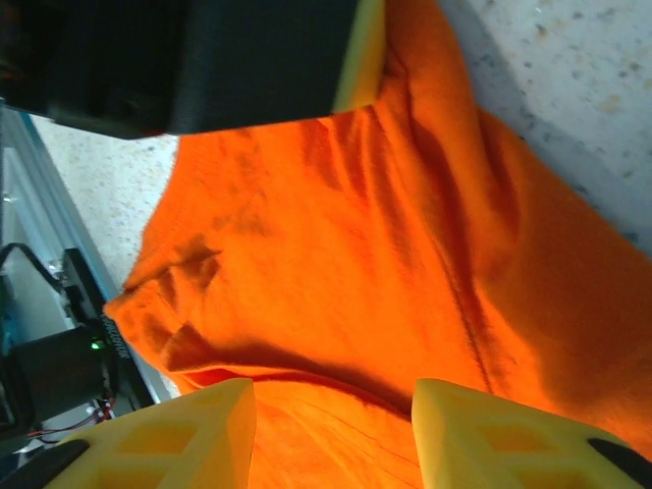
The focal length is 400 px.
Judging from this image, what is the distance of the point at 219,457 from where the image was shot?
6.6 cm

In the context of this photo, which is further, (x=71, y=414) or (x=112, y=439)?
(x=71, y=414)

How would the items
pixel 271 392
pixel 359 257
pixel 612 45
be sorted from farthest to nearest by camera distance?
pixel 271 392
pixel 359 257
pixel 612 45

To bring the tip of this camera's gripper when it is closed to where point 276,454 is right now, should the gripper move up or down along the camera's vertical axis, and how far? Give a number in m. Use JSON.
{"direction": "down", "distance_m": 0.064}

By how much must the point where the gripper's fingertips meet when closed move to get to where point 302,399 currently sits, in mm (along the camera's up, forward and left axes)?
(-27, 69, 12)

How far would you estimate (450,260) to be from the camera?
0.115 m

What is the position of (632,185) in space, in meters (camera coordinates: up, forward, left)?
(0.015, 0.092, -0.071)

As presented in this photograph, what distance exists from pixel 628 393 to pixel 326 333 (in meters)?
0.094

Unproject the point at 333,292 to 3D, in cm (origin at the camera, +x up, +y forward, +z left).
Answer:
(-1.6, 14.7, -0.2)

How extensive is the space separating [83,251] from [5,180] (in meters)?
0.245

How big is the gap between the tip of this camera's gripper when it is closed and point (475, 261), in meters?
0.055

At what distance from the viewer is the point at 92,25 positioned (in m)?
0.068

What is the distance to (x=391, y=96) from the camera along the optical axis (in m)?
0.118

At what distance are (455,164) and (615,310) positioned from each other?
0.053 meters

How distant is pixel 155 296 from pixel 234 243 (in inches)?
3.05

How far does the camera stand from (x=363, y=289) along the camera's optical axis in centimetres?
13.7

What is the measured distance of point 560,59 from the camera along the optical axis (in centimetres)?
9.6

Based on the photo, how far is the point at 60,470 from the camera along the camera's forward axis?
0.056 m

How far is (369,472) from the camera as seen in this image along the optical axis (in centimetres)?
14.8

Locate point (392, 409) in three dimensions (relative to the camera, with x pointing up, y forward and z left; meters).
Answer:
(-0.055, 0.135, -0.022)

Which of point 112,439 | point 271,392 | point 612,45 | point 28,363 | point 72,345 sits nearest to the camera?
point 112,439

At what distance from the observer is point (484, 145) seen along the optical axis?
0.107 metres

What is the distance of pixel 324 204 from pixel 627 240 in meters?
0.086

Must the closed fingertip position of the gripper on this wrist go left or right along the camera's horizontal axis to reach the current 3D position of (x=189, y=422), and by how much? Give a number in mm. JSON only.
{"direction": "left", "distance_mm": 26}

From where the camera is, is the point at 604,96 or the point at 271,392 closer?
the point at 604,96

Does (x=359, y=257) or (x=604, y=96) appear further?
(x=359, y=257)

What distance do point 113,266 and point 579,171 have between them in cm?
31.1
